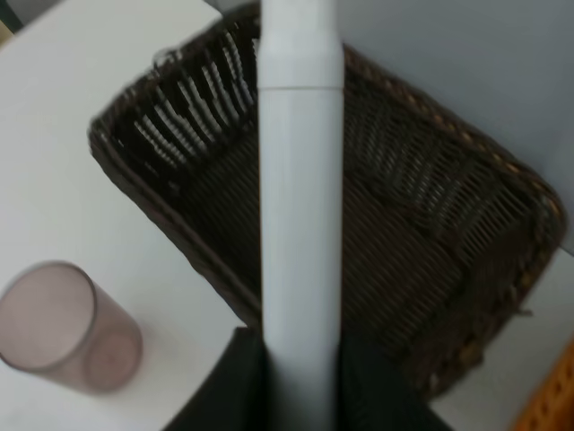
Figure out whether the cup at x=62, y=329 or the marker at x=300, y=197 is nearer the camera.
The marker

